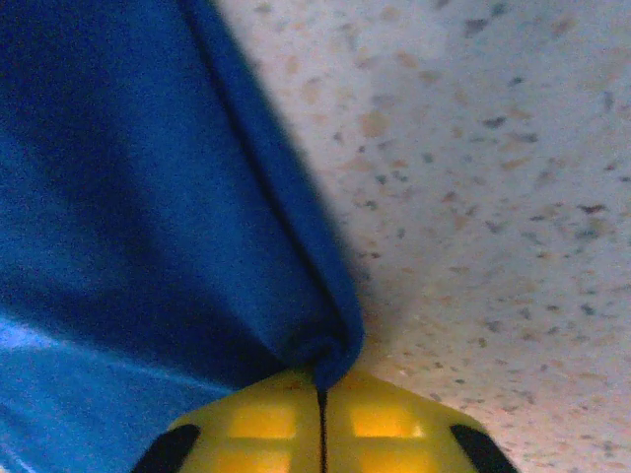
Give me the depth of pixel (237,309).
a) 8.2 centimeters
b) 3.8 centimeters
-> a
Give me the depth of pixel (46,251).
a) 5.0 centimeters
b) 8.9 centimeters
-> b
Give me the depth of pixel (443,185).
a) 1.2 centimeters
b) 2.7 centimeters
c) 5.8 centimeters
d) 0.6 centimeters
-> c
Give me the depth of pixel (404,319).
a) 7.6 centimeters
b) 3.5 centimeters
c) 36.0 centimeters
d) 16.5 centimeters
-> a
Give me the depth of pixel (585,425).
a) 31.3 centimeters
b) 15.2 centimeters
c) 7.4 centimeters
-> c
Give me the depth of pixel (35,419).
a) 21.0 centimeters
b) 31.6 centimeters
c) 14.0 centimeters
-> c
